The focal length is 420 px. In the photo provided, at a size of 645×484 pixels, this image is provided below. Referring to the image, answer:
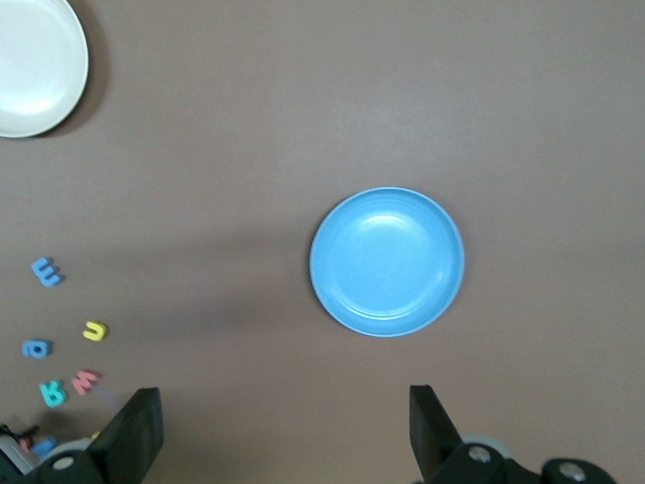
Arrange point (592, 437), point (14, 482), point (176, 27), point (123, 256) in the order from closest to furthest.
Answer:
point (14, 482) → point (176, 27) → point (123, 256) → point (592, 437)

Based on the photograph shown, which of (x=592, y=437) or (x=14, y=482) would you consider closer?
(x=14, y=482)

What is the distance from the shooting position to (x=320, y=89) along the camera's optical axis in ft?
1.747

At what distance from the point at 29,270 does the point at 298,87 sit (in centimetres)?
43.7

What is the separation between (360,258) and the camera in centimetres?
56.2

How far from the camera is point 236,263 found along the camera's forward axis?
56.4cm

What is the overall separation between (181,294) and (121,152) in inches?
7.96

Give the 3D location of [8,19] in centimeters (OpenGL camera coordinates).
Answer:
(-39.3, 27.9, -51.3)

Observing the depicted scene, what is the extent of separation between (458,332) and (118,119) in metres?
0.535

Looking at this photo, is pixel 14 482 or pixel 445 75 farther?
pixel 445 75

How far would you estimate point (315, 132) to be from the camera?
21.26 inches

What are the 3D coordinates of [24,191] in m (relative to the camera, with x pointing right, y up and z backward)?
(-0.395, 0.066, -0.545)

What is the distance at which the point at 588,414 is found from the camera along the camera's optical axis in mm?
603

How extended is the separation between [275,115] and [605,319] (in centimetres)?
52.5

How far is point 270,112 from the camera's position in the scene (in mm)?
536

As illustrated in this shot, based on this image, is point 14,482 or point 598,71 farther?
point 598,71

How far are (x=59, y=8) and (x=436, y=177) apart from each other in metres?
0.520

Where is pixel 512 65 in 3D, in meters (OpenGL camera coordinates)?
(0.241, 0.223, -0.531)

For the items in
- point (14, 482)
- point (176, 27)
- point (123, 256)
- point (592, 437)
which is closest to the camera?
point (14, 482)

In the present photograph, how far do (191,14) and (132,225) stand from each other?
0.280m

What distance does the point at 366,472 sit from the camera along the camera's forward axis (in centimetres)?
61.3

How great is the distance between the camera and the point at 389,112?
0.538 m

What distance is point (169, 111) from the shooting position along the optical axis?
1.751ft
